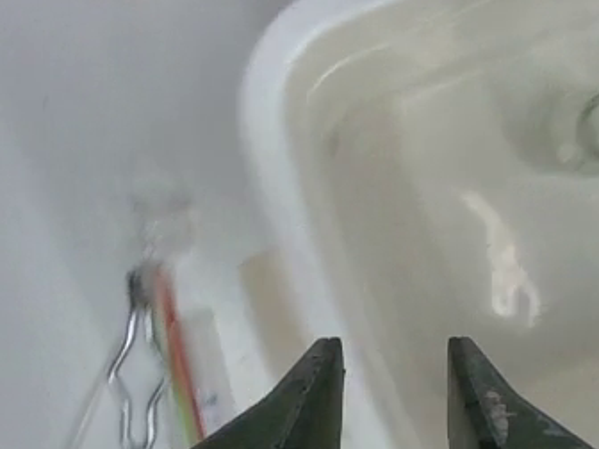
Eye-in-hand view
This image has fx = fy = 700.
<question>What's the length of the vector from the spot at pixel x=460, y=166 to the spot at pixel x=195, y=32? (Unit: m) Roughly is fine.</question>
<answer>0.17 metres.</answer>
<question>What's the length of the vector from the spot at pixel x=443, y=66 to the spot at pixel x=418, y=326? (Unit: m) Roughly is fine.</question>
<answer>0.15 metres.</answer>
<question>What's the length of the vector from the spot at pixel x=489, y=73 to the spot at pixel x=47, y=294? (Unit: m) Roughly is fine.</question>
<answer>0.28 metres.</answer>
